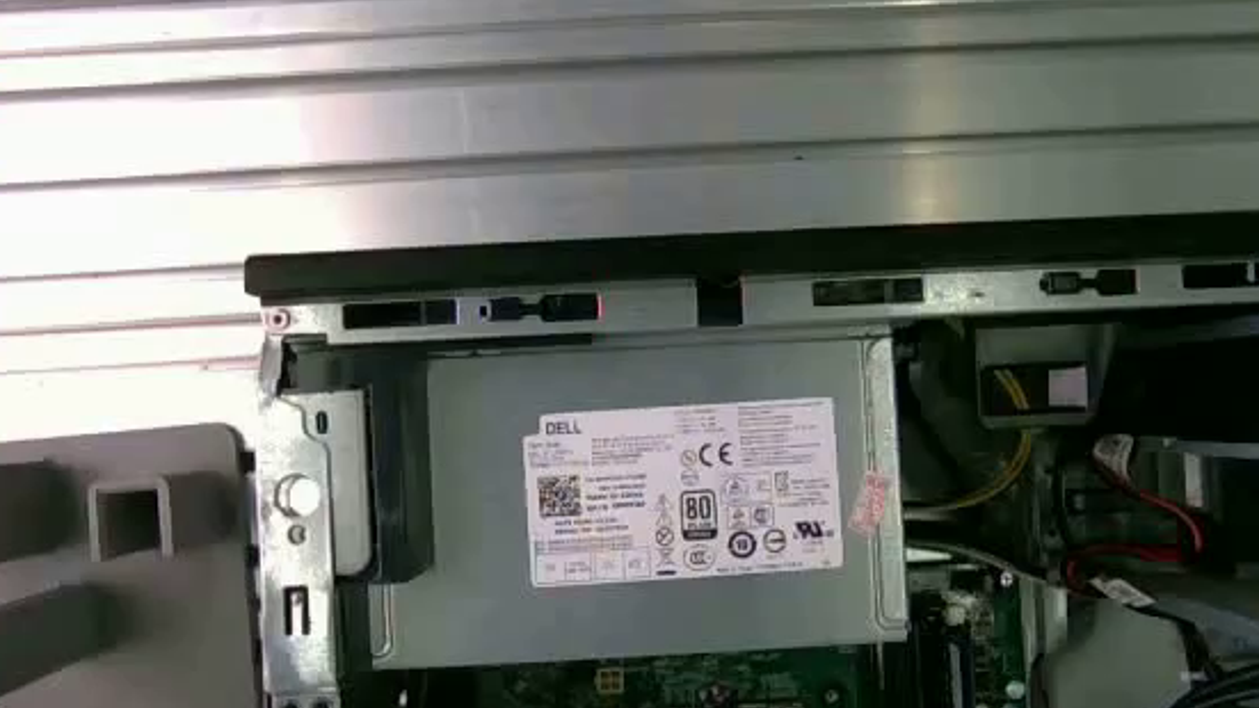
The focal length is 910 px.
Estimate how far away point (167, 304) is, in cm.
37.9
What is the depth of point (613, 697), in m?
0.36
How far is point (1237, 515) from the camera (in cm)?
28.9
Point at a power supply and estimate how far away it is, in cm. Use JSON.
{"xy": [652, 494], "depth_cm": 22.5}
